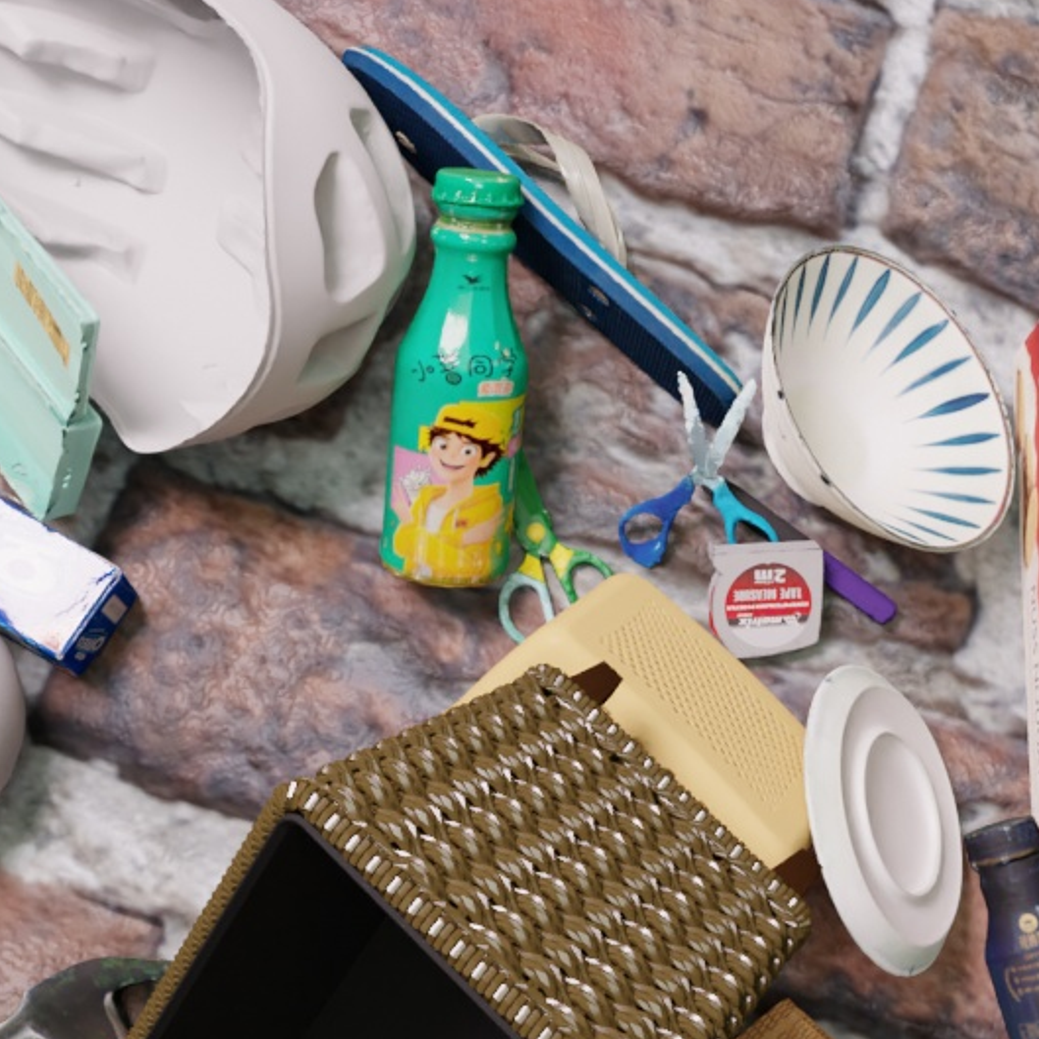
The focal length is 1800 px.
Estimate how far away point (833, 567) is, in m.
0.983
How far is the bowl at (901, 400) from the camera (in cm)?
96.8
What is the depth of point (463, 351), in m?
0.887
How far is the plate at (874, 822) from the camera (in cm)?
90.3
